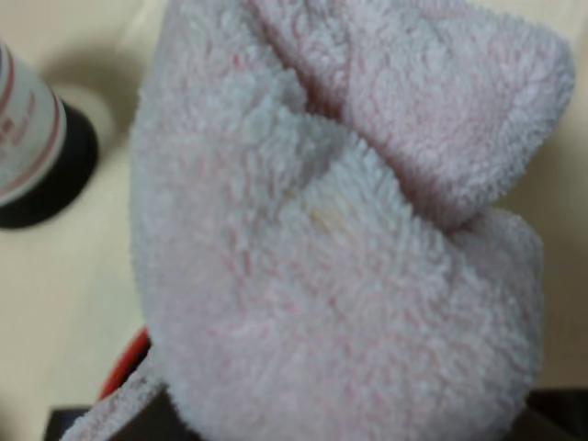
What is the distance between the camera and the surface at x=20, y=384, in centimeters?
Approximately 29.1 cm.
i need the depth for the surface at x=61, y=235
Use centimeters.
Approximately 32.2 cm.
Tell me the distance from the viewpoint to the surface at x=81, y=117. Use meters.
Approximately 0.341 m.
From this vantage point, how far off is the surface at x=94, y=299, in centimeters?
Approximately 30.2 cm.
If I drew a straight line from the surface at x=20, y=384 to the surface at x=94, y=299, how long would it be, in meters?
Approximately 0.055 m.
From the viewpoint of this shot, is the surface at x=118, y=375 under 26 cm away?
Yes.
